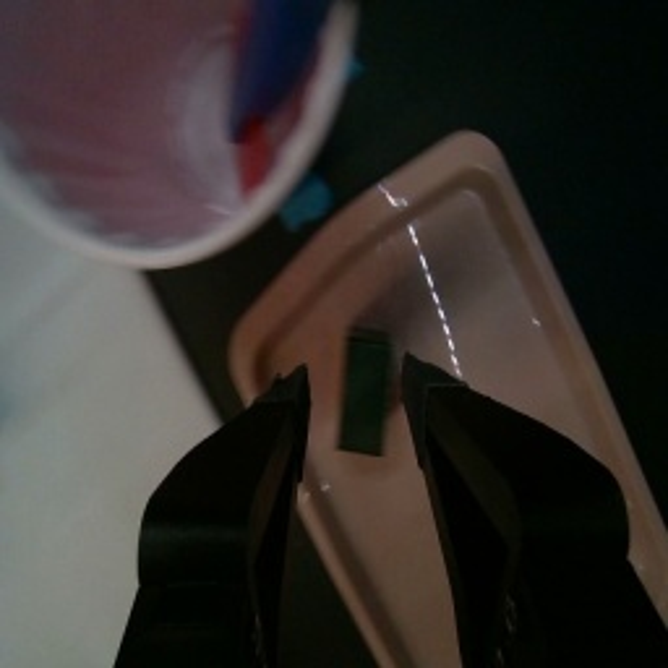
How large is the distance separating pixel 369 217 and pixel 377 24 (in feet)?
0.223

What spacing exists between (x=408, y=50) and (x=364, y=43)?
0.83 inches

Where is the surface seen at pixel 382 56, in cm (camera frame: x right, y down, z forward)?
(2.1, -9.8, 19.0)

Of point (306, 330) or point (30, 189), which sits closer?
point (30, 189)

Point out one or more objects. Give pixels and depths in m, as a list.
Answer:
- pink tray (481, 275): 0.196 m

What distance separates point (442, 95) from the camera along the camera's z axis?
0.626 feet

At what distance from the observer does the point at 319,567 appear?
8.33 inches

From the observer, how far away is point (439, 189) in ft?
0.616

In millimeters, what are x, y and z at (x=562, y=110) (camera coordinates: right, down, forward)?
(106, -79, 190)

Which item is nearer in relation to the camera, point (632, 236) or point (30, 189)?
point (30, 189)

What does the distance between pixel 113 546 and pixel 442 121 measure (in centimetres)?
23.3

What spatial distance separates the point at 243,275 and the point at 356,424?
80mm

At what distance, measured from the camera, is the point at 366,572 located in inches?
8.26

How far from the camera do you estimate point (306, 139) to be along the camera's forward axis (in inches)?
3.40

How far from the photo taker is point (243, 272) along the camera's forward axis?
7.89 inches

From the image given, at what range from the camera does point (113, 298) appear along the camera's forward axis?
0.203 m

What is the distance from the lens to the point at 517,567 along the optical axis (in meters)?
0.074

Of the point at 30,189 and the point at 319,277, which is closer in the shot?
the point at 30,189
